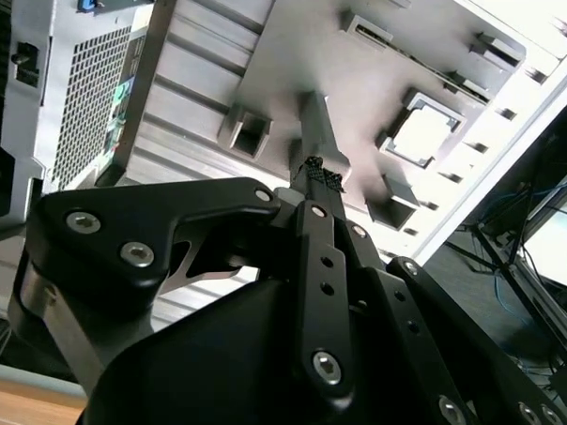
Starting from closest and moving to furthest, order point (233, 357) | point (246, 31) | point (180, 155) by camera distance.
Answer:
1. point (233, 357)
2. point (246, 31)
3. point (180, 155)

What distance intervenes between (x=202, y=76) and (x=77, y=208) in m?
0.294

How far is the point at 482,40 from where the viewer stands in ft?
1.016

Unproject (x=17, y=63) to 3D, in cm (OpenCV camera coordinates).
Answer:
(-12.4, -7.0, 17.3)

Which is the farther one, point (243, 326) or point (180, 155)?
point (180, 155)

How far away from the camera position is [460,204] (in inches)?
16.54

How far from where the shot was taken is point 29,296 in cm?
7.9

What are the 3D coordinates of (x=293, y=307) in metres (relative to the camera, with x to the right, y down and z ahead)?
(0.002, 0.020, 0.078)

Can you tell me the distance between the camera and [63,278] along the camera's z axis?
0.070 m

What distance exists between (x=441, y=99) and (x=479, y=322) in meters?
1.722

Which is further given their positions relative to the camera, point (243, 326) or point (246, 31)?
point (246, 31)

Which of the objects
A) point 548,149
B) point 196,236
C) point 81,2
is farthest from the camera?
point 548,149

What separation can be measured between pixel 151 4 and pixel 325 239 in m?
0.272

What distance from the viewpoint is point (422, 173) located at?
15.25 inches

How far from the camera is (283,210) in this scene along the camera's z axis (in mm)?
124

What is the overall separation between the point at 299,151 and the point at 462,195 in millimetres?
192

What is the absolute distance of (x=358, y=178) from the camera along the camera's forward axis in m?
0.393

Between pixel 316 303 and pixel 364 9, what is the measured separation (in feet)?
0.984

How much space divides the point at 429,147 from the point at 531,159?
1.195 m

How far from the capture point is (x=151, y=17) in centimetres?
30.0

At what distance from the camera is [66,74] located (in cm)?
19.7

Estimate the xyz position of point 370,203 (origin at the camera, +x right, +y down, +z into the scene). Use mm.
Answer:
(94, -10, 404)

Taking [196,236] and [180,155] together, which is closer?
[196,236]
